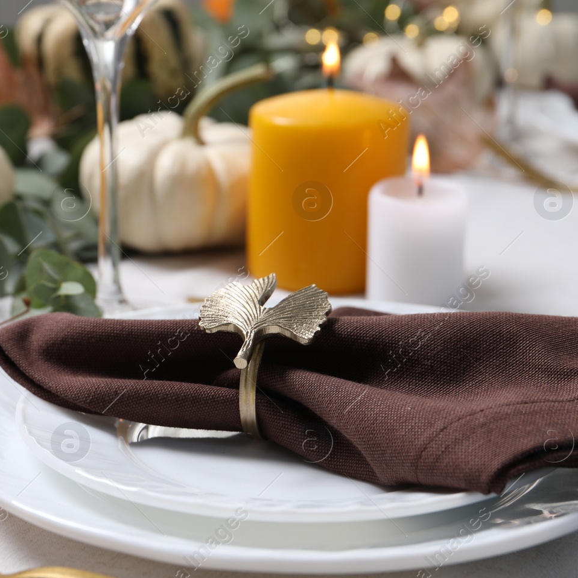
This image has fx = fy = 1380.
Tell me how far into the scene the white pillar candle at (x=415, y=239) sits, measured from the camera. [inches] Roughly 25.3 in.
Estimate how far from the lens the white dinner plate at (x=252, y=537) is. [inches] Close to 18.0 in.
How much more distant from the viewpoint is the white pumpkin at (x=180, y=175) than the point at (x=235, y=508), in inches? I'd say 10.4 in.
